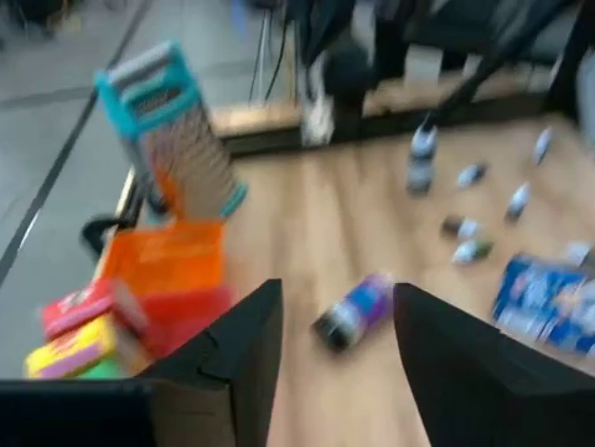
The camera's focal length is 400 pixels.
distance from point (210, 266) to the jar located at (353, 309) is roughly 22.3 centimeters
The distance from the camera to point (435, 407) is 8.0 centimeters.
Of point (210, 266) and the jar located at (353, 309), the lower depth value goes to the jar located at (353, 309).
Seen from the camera, point (3, 21) lies at a depth of 391.5 centimeters.
